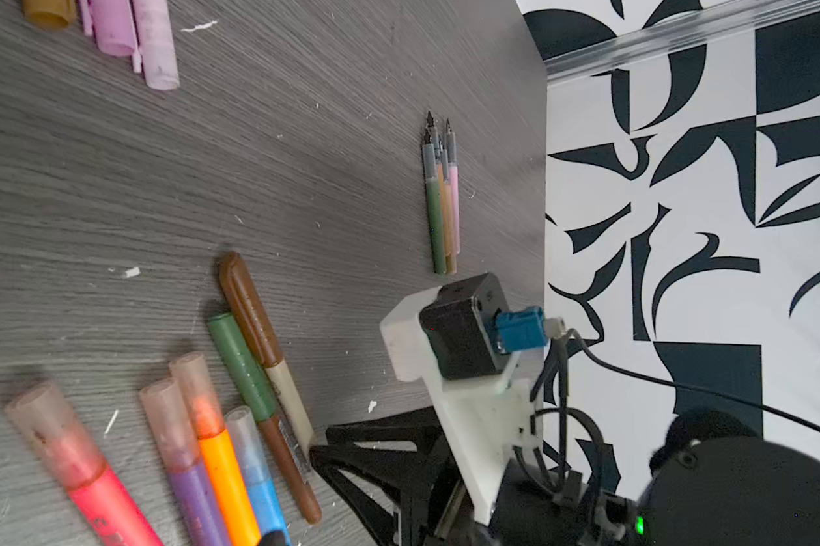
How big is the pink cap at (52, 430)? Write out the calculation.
True size ≈ 3.7 cm
Endpoints: (26, 391), (87, 483)
Size in pixels = √((87 − 26)² + (483 − 391)²) = 110 px
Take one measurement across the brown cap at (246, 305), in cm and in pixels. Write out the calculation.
True size ≈ 5.8 cm
Endpoints: (226, 256), (271, 366)
Size in pixels = √((271 − 226)² + (366 − 256)²) = 119 px
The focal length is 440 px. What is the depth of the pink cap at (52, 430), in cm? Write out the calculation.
Depth = focal length × true size ÷ size in pixels = 440 × 3.7 ÷ 110 = 14.8 cm
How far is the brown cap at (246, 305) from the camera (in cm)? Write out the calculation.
Depth = focal length × true size ÷ size in pixels = 440 × 5.8 ÷ 119 = 21.4 cm
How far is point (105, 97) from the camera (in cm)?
17.6
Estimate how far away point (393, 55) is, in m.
0.358
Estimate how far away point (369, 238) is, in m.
0.327
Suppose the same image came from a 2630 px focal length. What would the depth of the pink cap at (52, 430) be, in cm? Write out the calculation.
Depth = focal length × true size ÷ size in pixels = 2630 × 3.7 ÷ 110 = 88.5 cm
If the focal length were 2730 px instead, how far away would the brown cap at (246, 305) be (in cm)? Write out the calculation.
Depth = focal length × true size ÷ size in pixels = 2730 × 5.8 ÷ 119 = 133.1 cm
